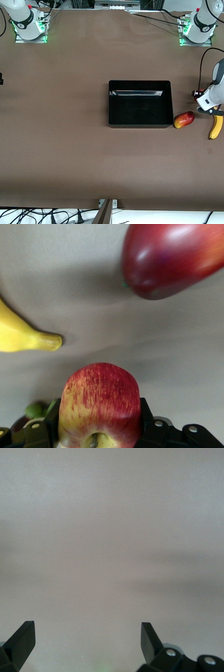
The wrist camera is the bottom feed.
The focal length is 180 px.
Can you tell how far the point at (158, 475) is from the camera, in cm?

approximately 46.5 cm

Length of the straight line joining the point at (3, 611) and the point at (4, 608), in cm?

approximately 1.2 cm

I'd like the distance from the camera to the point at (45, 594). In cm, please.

approximately 55.6 cm

